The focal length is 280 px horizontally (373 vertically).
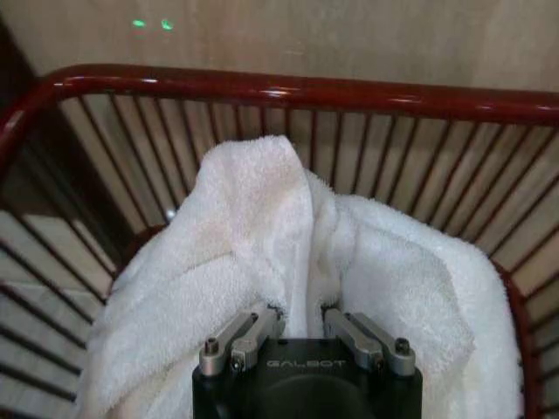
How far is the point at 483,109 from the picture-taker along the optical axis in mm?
196

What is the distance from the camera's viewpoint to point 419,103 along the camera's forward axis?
19.6 cm

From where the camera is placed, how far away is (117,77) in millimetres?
212

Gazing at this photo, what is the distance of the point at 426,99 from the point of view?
19.6 centimetres

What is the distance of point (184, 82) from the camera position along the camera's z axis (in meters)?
0.21

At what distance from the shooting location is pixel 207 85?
205mm

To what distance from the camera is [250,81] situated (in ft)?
0.67
